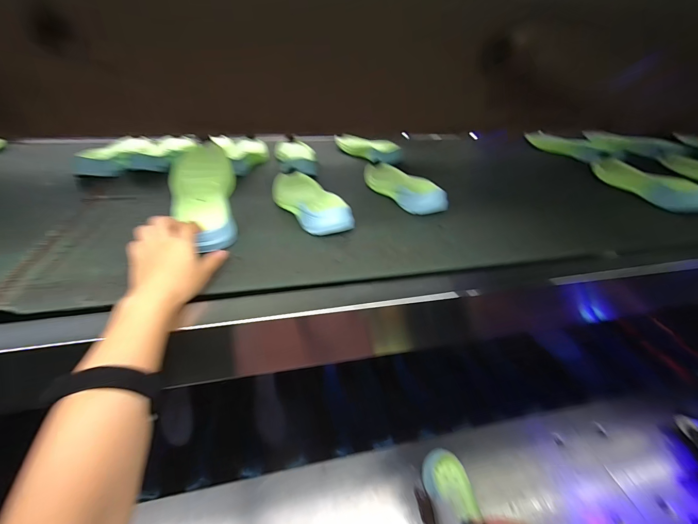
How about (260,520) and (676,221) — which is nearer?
(260,520)

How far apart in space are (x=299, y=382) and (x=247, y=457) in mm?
179

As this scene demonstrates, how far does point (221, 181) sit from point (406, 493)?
2.130 ft

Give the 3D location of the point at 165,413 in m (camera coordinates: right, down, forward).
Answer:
(-0.398, 0.329, 0.675)

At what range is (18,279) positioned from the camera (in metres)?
0.388

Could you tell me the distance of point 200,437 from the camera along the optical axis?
0.661m

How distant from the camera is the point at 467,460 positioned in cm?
63.3

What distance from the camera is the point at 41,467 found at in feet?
0.642

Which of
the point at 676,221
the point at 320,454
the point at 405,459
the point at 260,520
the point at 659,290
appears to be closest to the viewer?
the point at 260,520

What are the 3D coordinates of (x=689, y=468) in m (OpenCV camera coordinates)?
(0.688, 0.416, 0.629)

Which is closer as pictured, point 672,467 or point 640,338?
point 672,467

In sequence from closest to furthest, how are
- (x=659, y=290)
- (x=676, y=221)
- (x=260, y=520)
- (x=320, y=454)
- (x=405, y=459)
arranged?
(x=260, y=520)
(x=405, y=459)
(x=320, y=454)
(x=676, y=221)
(x=659, y=290)

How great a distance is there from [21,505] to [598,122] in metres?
1.414

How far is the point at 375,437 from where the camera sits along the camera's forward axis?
70.3cm

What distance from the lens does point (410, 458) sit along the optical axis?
2.016 feet

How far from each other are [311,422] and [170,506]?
0.945ft

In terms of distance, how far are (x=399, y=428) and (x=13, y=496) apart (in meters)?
0.670

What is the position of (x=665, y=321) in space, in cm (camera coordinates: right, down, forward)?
(111.2, 20.9, 109.3)

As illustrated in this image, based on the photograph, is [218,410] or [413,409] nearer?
[218,410]

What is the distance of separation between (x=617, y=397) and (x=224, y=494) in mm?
902

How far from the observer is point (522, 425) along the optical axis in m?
0.697

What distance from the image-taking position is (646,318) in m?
1.080

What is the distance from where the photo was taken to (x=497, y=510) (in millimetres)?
567
